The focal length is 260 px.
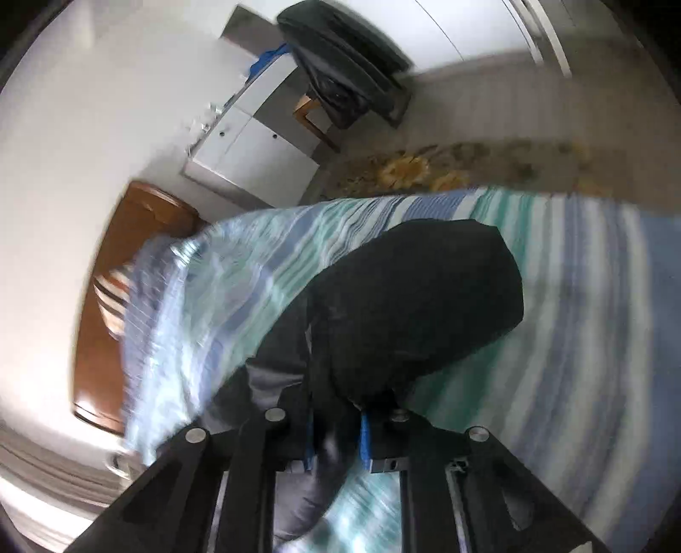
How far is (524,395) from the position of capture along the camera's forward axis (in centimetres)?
8.4

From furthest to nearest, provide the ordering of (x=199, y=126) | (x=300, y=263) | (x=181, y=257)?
(x=199, y=126) > (x=181, y=257) > (x=300, y=263)

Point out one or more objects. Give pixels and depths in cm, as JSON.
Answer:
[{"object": "dark bag", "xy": [340, 72], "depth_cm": 91.5}, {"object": "white cabinet", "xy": [251, 141], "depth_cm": 129.1}]

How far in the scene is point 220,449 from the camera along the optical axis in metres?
0.07

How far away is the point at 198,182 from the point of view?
1.55 meters

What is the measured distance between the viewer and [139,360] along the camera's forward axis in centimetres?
113.2

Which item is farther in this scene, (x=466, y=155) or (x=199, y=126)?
(x=199, y=126)

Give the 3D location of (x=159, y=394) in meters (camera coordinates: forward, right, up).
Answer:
(0.645, -0.555, -0.312)

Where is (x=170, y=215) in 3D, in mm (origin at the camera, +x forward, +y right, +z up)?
(1384, -1056, 508)

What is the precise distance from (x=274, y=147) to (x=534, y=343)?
1.64m

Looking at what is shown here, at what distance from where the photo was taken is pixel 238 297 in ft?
1.20

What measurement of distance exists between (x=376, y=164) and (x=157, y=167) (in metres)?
1.47

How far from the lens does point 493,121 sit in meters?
0.77

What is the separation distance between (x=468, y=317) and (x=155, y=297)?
142.2cm

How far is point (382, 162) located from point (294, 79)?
1.09 metres

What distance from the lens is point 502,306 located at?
0.310 ft

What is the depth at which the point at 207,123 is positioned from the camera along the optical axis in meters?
1.47

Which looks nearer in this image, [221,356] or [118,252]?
[221,356]
